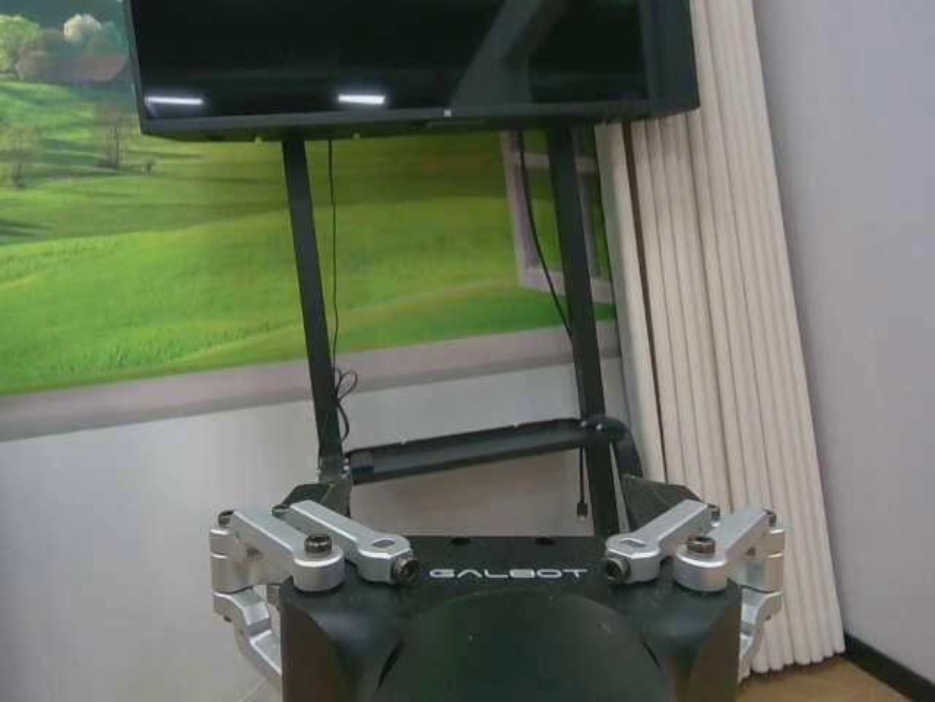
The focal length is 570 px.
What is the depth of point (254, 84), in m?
0.893
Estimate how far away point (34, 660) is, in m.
1.088
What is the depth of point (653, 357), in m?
1.143
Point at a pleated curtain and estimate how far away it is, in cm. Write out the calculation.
Position in the image: (716, 322)
Edge pixels: (629, 350), (798, 326)
Apparent size = √((798 - 629)² + (350 - 326)²) = 171 px
Actual size ≈ 36.3 cm
Depth = focal length · actual size / apparent size = 570 · 36.3 / 171 = 121.0 cm
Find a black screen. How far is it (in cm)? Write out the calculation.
Position in the image: (396, 59)
Edge pixels: (135, 70), (696, 70)
Apparent size = 696 - 135 = 561 px
Actual size ≈ 94.9 cm
Depth = focal length · actual size / apparent size = 570 · 94.9 / 561 = 96.4 cm
